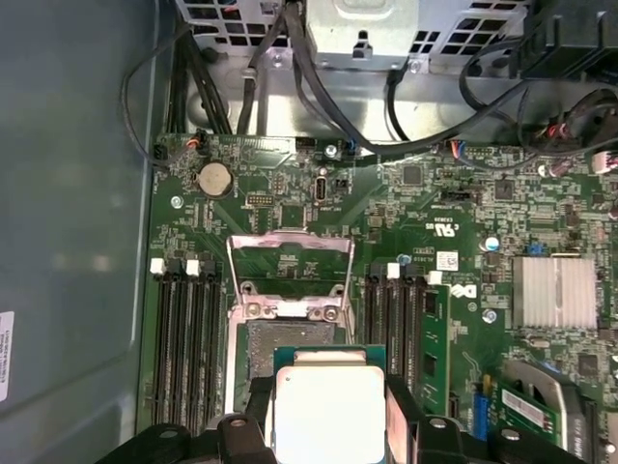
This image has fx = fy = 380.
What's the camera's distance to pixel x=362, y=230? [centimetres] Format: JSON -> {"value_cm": 23.7}
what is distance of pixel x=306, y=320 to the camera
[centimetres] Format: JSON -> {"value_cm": 22.8}
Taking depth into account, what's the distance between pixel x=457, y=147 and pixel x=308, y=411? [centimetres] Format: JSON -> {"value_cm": 16.7}
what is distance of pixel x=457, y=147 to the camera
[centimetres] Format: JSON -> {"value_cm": 22.3}
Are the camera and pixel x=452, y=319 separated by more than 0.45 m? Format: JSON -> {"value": false}
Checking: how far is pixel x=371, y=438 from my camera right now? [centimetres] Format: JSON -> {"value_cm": 14.7}
